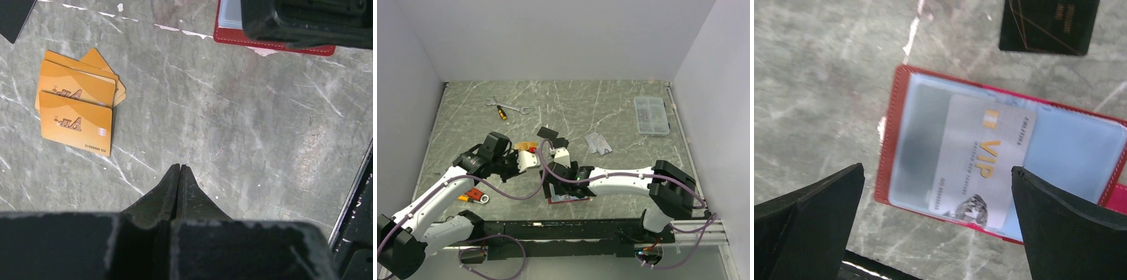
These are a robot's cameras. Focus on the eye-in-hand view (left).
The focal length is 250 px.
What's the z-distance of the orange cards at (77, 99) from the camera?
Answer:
about 26.4 cm
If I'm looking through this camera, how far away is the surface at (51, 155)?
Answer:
about 29.1 cm
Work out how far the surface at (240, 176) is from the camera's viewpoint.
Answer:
about 25.0 cm
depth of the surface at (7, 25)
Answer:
about 26.8 cm
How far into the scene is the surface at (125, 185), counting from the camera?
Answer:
about 27.9 cm
